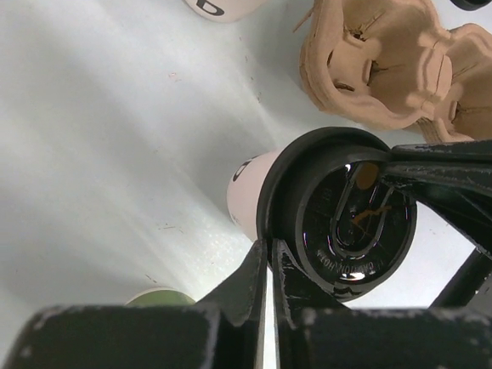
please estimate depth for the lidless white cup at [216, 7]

Around 209 millimetres.

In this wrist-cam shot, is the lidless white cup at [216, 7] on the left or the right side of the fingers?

Left.

